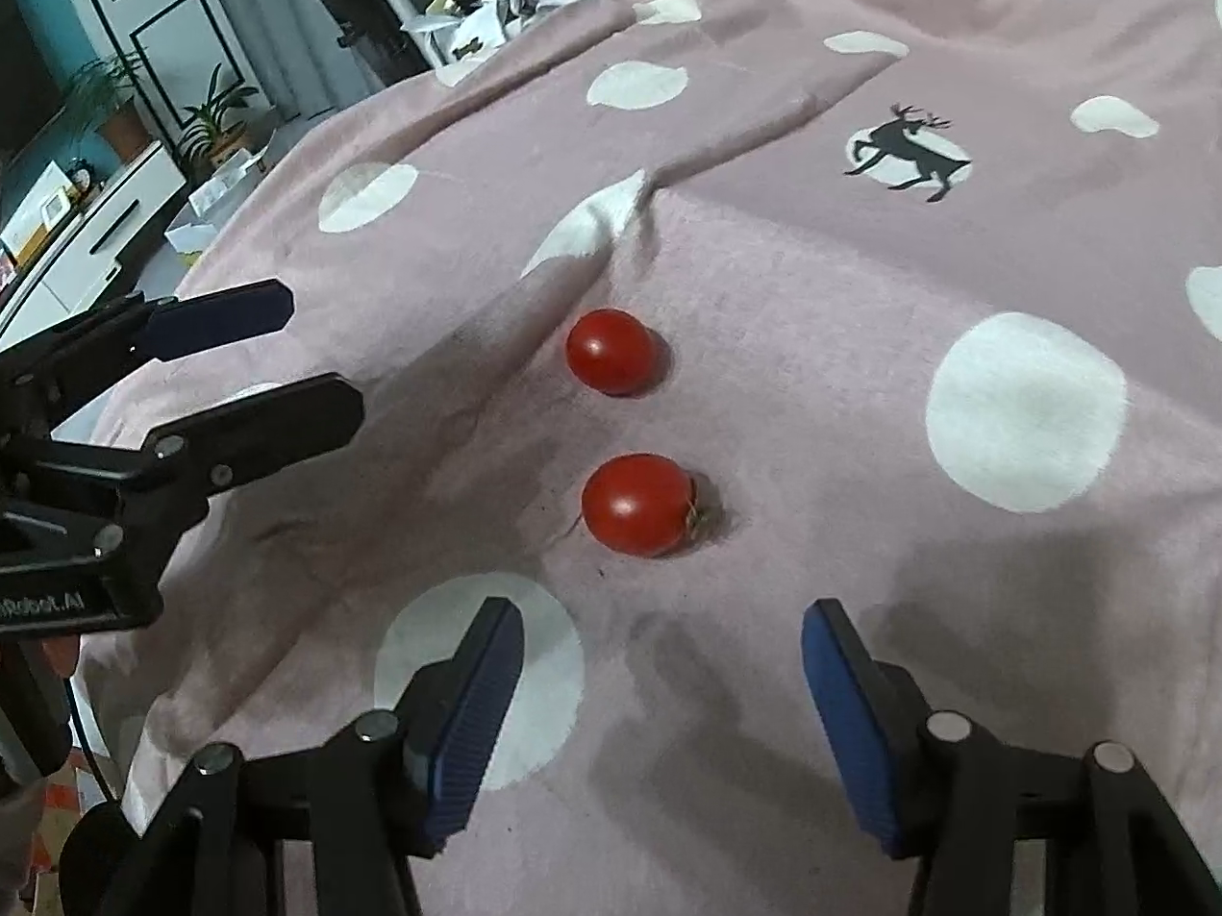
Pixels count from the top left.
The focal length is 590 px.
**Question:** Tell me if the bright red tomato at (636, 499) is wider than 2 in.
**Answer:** no

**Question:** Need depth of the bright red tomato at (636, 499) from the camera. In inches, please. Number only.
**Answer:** 6

